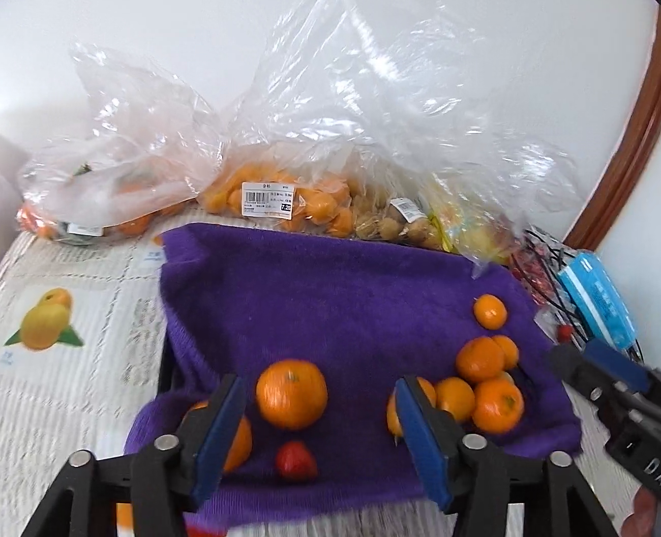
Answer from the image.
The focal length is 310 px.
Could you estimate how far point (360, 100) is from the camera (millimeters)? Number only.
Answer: 149
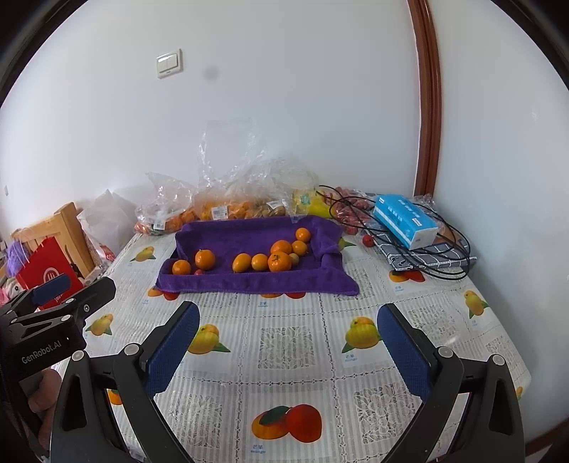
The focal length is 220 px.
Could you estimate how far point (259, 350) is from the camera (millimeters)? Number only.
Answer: 283
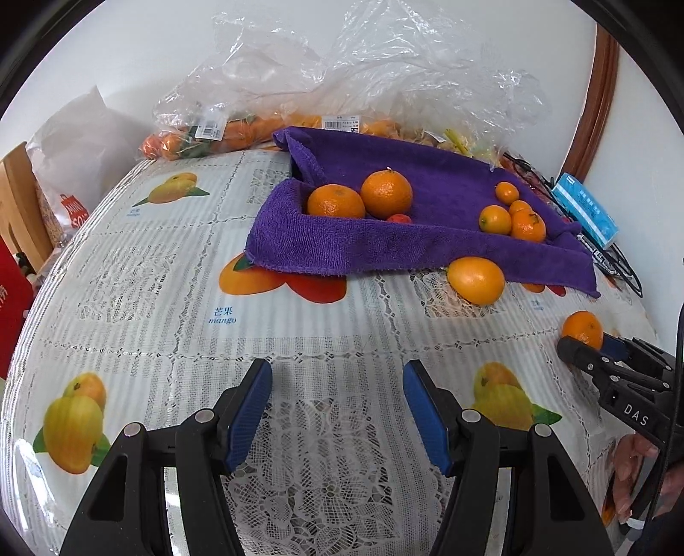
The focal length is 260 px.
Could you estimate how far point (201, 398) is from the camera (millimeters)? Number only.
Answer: 106
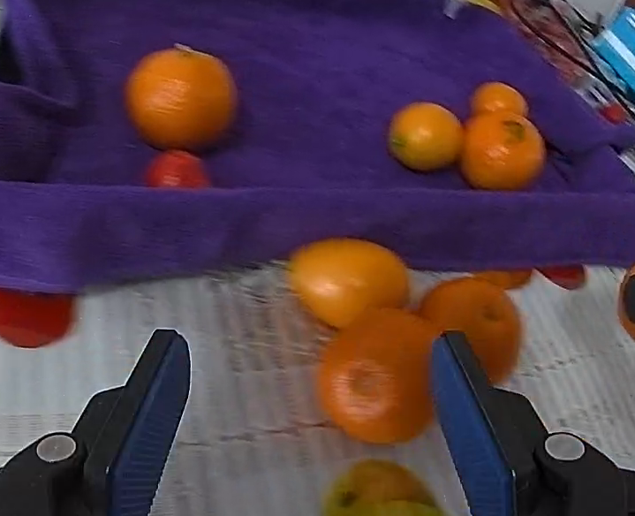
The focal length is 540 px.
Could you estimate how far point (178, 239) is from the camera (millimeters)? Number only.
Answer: 165
